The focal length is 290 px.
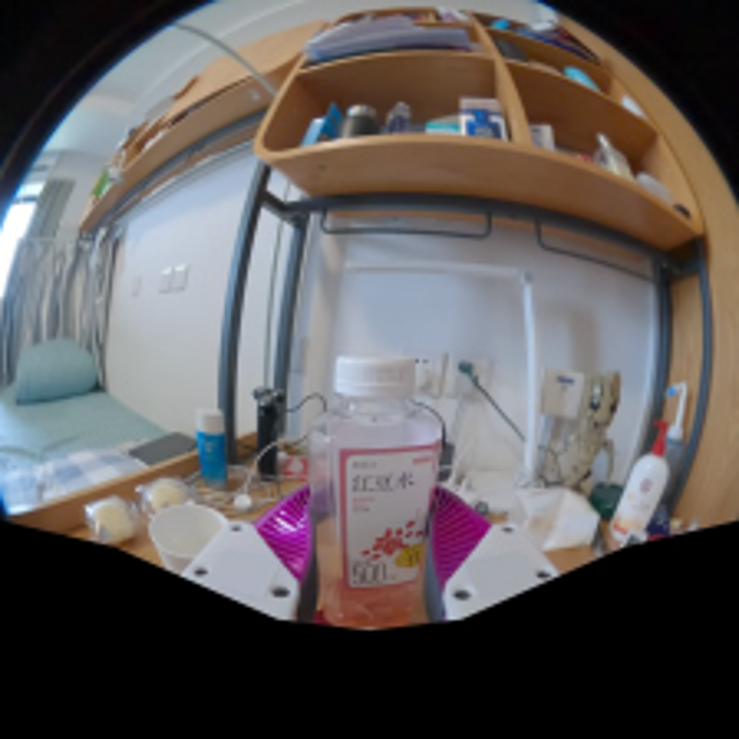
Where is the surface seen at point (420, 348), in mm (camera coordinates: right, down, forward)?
(94, -39, 538)

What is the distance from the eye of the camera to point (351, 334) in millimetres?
576

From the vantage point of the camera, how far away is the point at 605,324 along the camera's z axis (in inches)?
16.95

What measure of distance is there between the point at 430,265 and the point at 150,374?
100.0cm

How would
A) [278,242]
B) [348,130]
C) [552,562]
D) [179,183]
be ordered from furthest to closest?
[179,183]
[278,242]
[348,130]
[552,562]

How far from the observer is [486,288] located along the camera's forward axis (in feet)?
1.630

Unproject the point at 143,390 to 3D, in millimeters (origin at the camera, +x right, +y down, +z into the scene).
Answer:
(-874, 86, 849)

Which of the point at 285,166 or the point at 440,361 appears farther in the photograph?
the point at 440,361

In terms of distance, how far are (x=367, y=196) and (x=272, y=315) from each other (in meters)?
0.328

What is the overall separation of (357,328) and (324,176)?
0.299 meters

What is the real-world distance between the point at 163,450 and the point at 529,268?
93.7 cm

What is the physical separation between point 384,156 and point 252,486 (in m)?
0.522

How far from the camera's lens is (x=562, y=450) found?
1.306 ft

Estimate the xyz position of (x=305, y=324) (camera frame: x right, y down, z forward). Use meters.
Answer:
(-0.140, -0.094, 0.605)

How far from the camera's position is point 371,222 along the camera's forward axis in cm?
53.8

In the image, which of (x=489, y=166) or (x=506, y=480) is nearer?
(x=489, y=166)

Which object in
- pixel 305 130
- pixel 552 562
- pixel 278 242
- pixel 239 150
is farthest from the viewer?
pixel 239 150

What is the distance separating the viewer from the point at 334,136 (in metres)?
0.369

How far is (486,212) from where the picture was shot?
15.04 inches

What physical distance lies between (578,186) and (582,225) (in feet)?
0.340

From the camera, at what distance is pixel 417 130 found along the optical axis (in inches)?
13.25

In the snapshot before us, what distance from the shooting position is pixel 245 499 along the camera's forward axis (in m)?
0.345

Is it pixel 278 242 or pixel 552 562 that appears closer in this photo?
pixel 552 562
